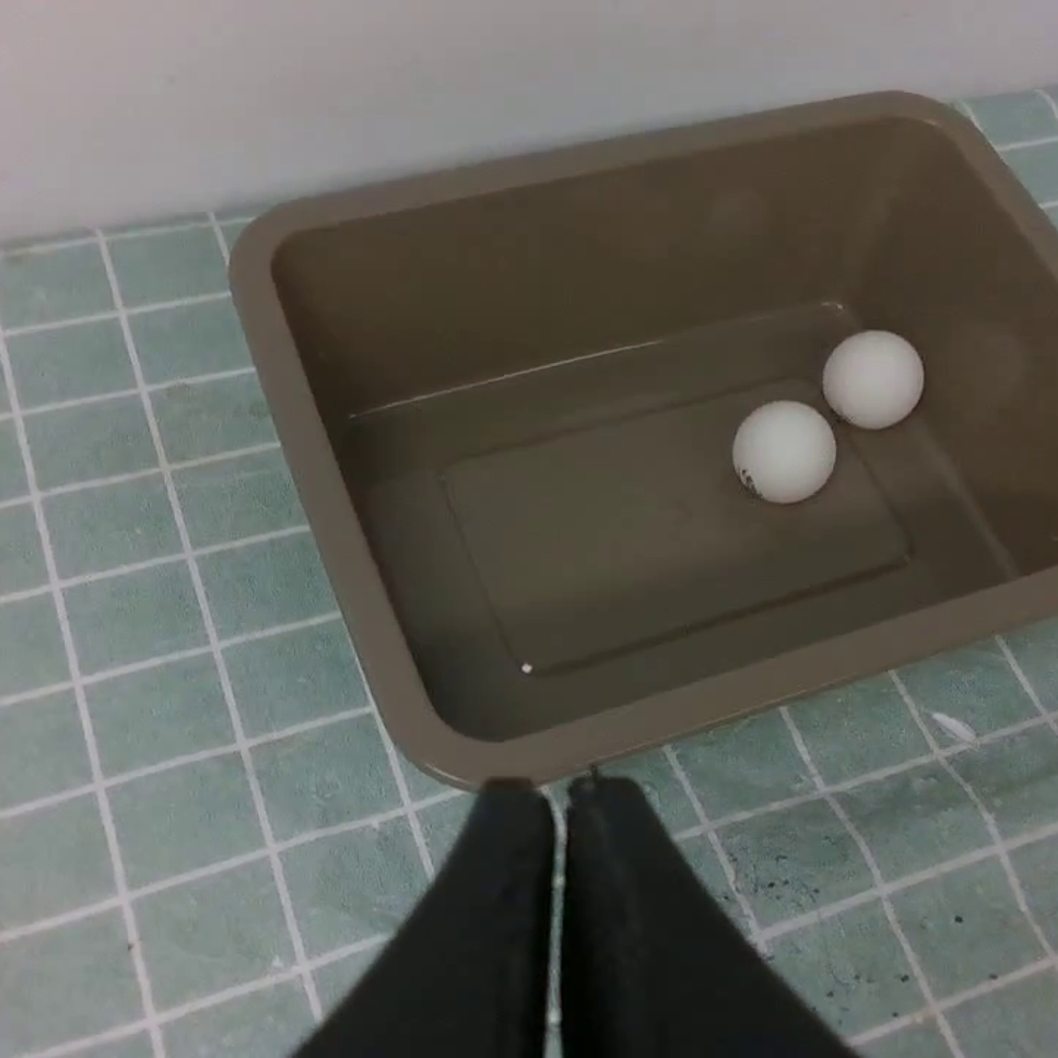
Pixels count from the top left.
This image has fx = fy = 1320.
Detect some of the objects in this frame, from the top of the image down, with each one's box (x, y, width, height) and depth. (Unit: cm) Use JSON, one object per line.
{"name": "white ball", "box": [823, 331, 101, 98], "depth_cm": 54.5}
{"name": "white ball", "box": [732, 400, 104, 104], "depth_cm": 51.4}

